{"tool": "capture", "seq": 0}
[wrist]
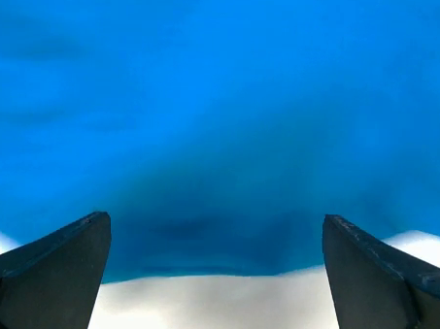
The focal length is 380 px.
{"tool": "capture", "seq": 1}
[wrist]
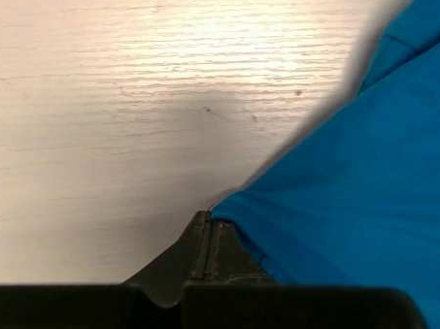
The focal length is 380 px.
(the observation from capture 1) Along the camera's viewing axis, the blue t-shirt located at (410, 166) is 5.7 inches out.
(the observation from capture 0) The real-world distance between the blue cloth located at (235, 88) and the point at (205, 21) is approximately 1.4 inches.
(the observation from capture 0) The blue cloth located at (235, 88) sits 7.9 inches from the camera.
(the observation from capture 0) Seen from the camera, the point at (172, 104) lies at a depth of 7.8 inches.
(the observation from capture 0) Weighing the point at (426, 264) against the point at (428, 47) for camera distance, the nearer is the point at (426, 264).
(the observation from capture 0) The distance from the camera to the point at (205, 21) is 7.7 inches.
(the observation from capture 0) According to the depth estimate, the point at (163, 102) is 7.8 inches from the camera.
